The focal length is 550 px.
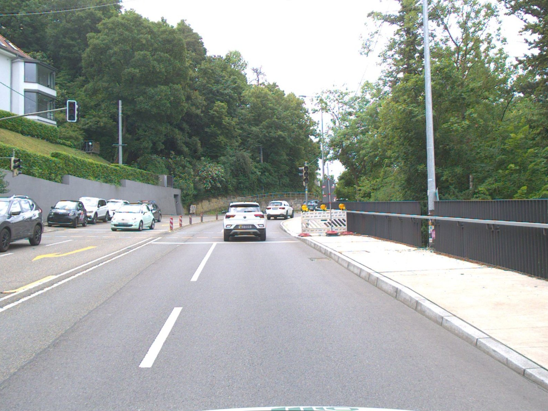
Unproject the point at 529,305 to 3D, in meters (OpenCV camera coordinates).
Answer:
(3.41, 1.27, 7.32)

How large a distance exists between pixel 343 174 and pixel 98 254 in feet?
102

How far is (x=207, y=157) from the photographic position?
76.1 m

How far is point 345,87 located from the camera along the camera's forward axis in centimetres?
4459

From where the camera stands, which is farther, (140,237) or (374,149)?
(374,149)

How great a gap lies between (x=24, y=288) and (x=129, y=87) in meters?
52.5

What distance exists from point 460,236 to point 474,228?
813 millimetres

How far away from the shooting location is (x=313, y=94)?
45750 millimetres

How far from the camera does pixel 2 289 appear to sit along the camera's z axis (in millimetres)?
10350

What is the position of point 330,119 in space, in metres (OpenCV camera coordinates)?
(4.72, -6.80, 45.78)

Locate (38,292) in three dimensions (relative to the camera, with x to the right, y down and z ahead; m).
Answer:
(-4.18, 1.47, 9.91)

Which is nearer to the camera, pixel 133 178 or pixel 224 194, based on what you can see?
pixel 133 178

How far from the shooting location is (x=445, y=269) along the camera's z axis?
428 inches

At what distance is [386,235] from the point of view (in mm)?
19913

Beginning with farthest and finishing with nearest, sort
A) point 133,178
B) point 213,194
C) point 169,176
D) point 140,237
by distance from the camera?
1. point 213,194
2. point 169,176
3. point 133,178
4. point 140,237

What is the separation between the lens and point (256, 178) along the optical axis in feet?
258

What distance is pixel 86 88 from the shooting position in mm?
61849

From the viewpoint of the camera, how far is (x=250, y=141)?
3116 inches

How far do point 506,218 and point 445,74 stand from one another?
11644 millimetres

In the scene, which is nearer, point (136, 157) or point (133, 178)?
point (133, 178)

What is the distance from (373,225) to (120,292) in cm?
1386

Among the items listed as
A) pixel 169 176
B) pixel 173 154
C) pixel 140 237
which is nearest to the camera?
pixel 140 237

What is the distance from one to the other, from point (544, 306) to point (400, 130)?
17740 millimetres
